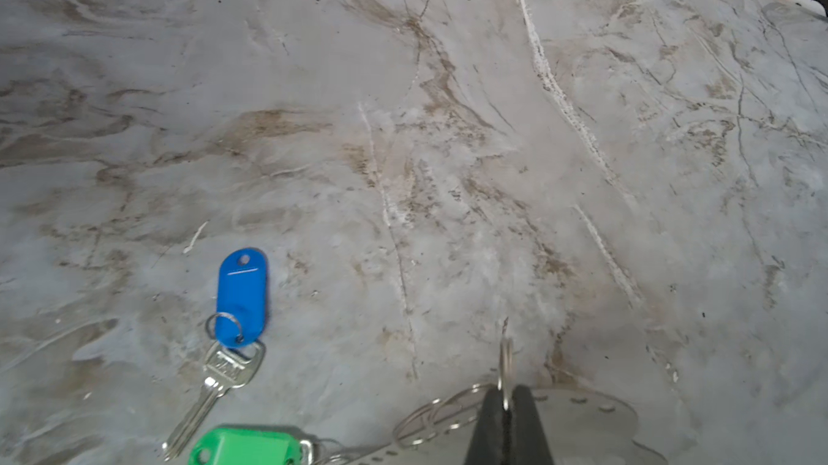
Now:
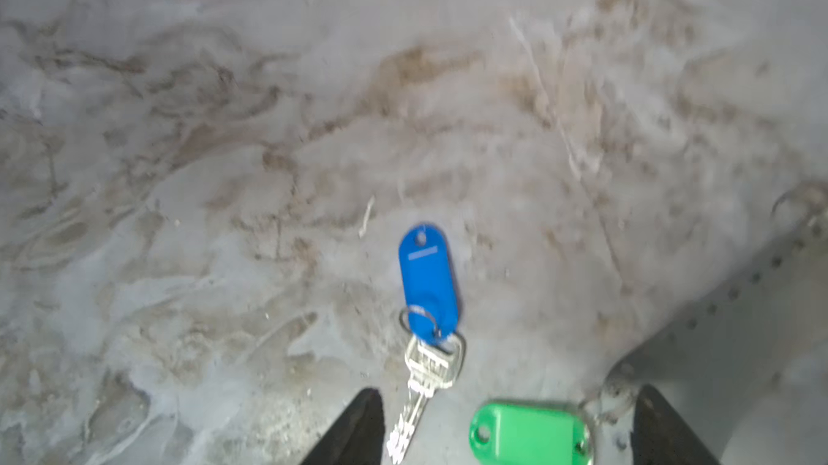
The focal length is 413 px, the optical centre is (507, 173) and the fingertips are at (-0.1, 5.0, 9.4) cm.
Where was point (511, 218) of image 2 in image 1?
[328, 250]
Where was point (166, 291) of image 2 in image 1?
out of view
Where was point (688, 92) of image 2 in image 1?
[475, 177]
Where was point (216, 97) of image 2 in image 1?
[59, 113]
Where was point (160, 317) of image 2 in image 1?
out of view
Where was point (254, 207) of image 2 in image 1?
[73, 217]
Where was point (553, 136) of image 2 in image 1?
[375, 193]
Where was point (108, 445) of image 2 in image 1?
out of view
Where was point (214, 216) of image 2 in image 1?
[21, 221]
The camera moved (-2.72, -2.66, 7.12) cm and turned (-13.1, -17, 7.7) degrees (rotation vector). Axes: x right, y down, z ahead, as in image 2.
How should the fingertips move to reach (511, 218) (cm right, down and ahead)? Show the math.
Match in image 1: (328, 250)
Lens distortion: small
With the camera's turn undone = (328, 250) rotated by (13.1, 17, -7.7) degrees = (467, 165)
Shift in y = 165 - 218 = -53 px
Pixels from centre = 165 - 173 = -8 px
Depth = (focal length * move down - pixels from centre * move ahead) / shift = (413 * (-2.66) - (-8) * 7.12) / (-53) = (-1098.58 - (-56.96)) / (-53) = -1041.62 / (-53) = 19.7 cm
Right of the camera = (x - centre x) * depth / focal length = (511 - 507) * 19.7 / 413 = 0.2 cm
Down from the camera = (y - centre y) * depth / focal length = (218 - 173) * 19.7 / 413 = 2.1 cm
Offset = (right, down, depth) - fingertips = (0.2, 2.1, 19.7) - (-0.1, 5.0, 9.4) = (0.3, -2.9, 10.3) cm
If I closed now, would that point be between the fingertips? no
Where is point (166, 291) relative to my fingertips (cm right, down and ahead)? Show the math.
Match in image 1: out of view, so can't triangulate
Depth by eye: about 21.3 cm
Right of the camera: about -17.6 cm
Down from the camera: about 5.7 cm
Offset = (right, down, depth) - fingertips = (-17.6, 5.7, 21.3) - (-0.1, 5.0, 9.4) = (-17.5, 0.7, 11.9) cm
If I closed now, would that point be between the fingertips? no
